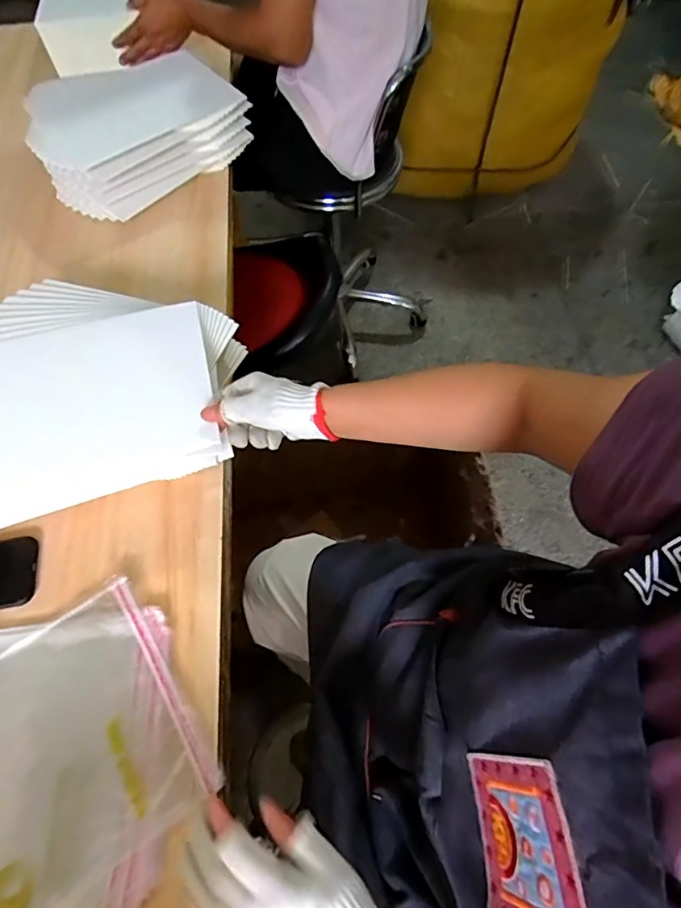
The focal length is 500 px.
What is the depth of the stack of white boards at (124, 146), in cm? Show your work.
Endpoints: (57, 197), (245, 96)
Actual size ~ 35.0 cm
Size in pixels = sqrt((245 - 57)**2 + (197 - 96)**2) = 213 px
Depth = focal length * actual size / size in pixels = 500 * 35.0 / 213 = 82.2 cm
